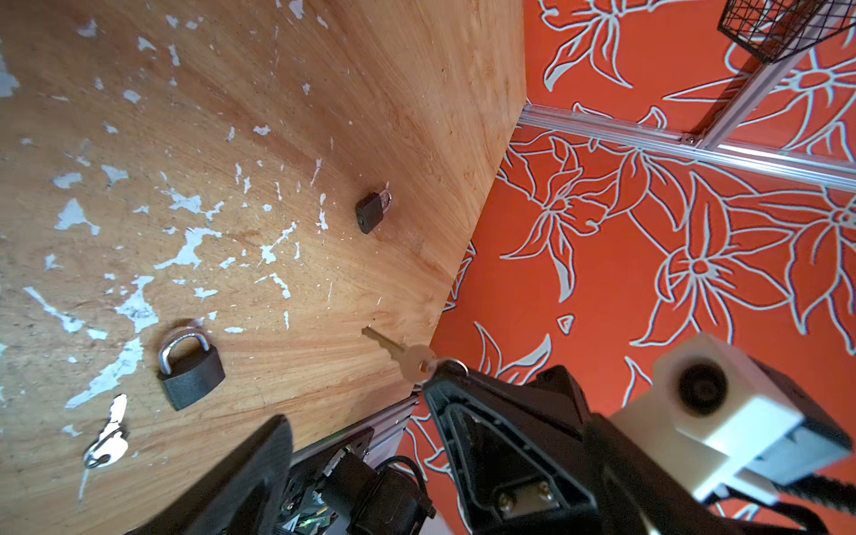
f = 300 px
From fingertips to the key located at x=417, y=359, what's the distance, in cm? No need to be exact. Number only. 4
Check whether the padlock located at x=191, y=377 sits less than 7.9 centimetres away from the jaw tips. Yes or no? No
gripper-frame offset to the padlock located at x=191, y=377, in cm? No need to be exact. left by 16, down by 7, forward by 8
